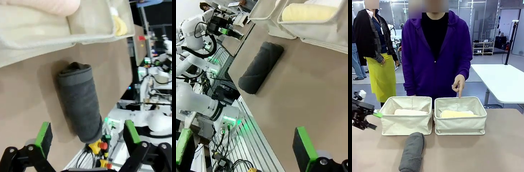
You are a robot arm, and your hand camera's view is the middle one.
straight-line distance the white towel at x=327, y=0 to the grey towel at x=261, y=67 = 33.6 cm
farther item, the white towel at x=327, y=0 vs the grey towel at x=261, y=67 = The grey towel
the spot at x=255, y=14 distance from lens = 81.3 cm
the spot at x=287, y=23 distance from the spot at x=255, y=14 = 36.6 cm
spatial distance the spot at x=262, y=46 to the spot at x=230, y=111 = 51.6 cm
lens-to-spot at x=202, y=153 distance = 119.4 cm
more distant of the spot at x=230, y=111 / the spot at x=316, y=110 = The spot at x=230, y=111
